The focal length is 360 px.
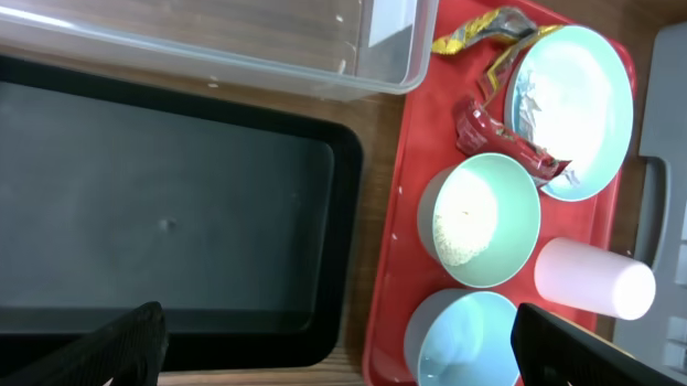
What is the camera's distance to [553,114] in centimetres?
38.1

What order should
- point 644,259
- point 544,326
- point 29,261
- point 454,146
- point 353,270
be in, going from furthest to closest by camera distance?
1. point 644,259
2. point 454,146
3. point 353,270
4. point 29,261
5. point 544,326

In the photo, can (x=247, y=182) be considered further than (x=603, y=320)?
No

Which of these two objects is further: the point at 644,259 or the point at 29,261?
the point at 644,259

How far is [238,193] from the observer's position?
28.2 cm

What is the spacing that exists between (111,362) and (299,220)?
22.8 cm

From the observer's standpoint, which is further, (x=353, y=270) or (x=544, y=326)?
(x=353, y=270)

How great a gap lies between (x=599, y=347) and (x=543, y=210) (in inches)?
14.39

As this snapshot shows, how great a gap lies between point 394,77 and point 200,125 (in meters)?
0.15

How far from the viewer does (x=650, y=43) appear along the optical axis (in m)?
0.44

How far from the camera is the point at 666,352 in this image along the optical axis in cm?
41.2

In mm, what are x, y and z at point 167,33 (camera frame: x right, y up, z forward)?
(-129, 116, 259)

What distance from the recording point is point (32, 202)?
0.24 meters

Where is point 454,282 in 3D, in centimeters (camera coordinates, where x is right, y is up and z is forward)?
(11.1, -9.0, 35.6)

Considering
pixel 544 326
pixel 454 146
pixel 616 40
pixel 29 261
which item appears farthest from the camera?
pixel 616 40

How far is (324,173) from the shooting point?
12.04 inches

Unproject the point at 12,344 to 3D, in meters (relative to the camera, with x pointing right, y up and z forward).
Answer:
(-0.222, -0.102, 0.238)

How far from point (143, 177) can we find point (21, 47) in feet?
0.35

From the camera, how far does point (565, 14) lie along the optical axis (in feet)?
1.27

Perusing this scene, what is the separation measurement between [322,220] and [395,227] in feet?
0.23

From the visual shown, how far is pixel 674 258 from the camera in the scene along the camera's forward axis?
0.41m

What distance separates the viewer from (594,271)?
345 mm

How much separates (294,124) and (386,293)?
17.4 centimetres
